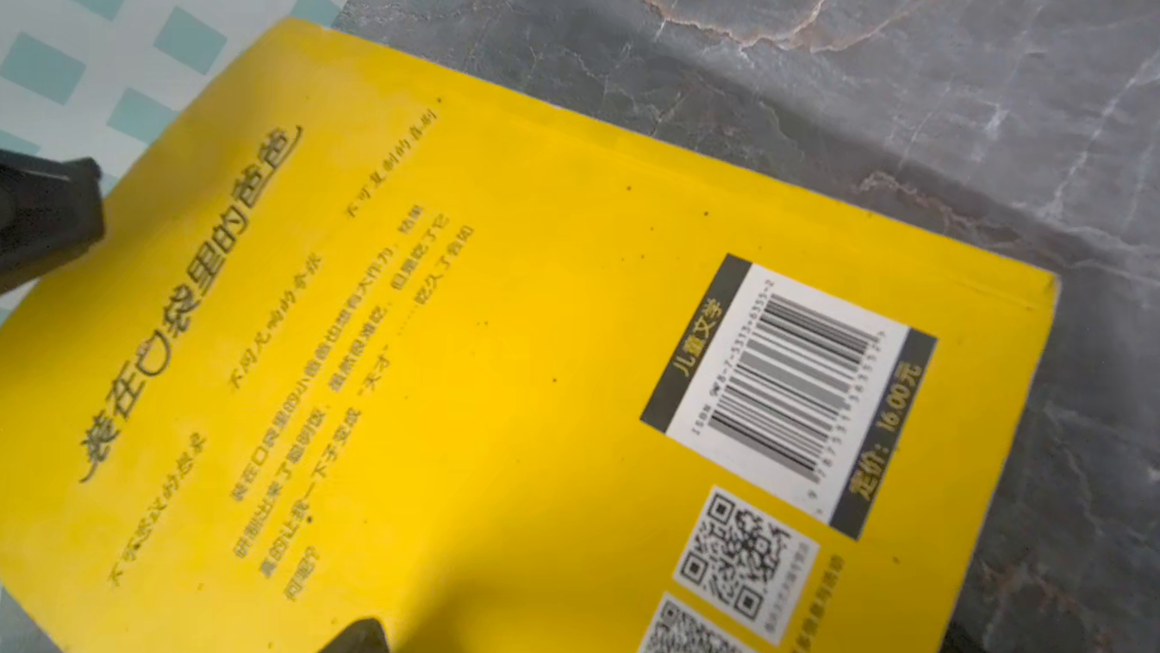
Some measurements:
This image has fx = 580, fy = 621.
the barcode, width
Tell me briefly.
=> In reality, the barcode is 1.9 cm wide.
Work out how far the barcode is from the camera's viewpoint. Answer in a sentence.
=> The barcode has a depth from the camera of 9.7 cm.
